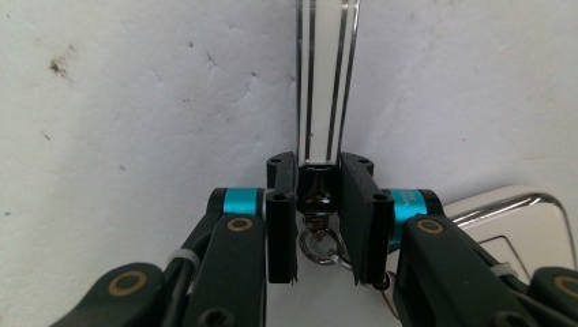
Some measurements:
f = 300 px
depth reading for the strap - 8.1 cm
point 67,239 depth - 12.1 cm
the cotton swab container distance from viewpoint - no cotton swab container visible
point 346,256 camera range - 9.9 cm
